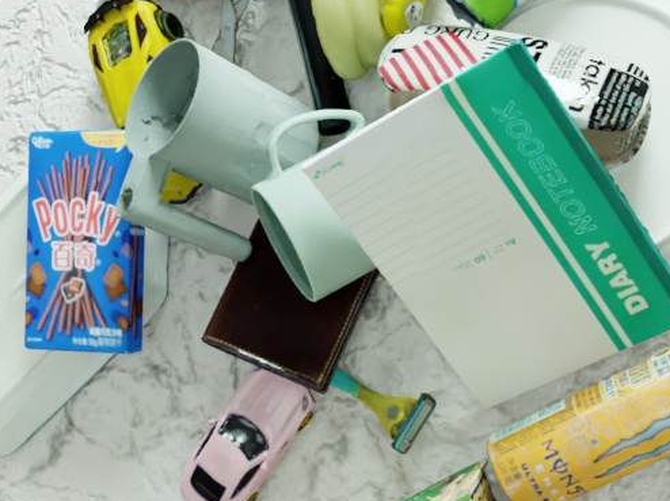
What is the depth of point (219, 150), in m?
0.784
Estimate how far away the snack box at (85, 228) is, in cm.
87.9
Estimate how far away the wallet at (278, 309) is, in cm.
84.7
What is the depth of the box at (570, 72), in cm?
75.5
